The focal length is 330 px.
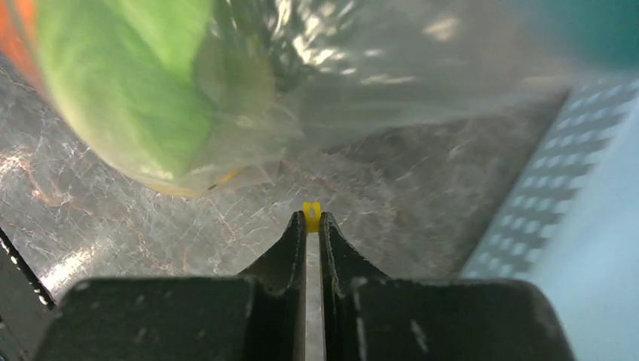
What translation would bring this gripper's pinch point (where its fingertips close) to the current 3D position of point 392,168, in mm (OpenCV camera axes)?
(57, -27, 95)

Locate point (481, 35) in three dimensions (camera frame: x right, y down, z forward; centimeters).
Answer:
(11.9, -10.7, 23.6)

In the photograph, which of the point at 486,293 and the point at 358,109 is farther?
the point at 358,109

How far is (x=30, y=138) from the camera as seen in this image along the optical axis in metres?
0.265

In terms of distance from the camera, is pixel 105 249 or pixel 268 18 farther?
pixel 105 249

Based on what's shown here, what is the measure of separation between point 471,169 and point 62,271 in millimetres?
335

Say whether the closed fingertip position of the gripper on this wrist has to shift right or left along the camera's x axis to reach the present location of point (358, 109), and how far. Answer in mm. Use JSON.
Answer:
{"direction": "right", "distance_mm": 32}

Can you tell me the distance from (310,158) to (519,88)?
0.162 metres

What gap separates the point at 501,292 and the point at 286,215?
0.222 metres

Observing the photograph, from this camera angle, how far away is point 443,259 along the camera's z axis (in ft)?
0.797

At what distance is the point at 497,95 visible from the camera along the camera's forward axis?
237 millimetres

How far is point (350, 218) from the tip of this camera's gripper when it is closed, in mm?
102

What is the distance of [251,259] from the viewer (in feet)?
0.833

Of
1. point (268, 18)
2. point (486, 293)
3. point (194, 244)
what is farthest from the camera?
point (194, 244)

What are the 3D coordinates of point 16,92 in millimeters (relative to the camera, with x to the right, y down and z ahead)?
(-247, -74, 265)

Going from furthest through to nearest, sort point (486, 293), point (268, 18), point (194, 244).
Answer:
point (194, 244) → point (268, 18) → point (486, 293)

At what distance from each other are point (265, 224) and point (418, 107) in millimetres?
146

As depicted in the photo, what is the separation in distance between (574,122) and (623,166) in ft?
0.193

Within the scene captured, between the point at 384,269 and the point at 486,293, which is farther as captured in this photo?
the point at 384,269

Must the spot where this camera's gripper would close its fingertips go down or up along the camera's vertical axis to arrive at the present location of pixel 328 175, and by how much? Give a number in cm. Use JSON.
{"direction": "up", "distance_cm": 2.1}

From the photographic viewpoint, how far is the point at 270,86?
236 mm

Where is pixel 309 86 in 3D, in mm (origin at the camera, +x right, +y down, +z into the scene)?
(-6, -70, 241)

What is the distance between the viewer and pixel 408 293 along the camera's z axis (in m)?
0.034

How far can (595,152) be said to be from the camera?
0.164 m

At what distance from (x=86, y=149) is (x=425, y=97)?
271mm

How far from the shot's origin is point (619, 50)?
0.227 metres

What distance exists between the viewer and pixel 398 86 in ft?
0.788
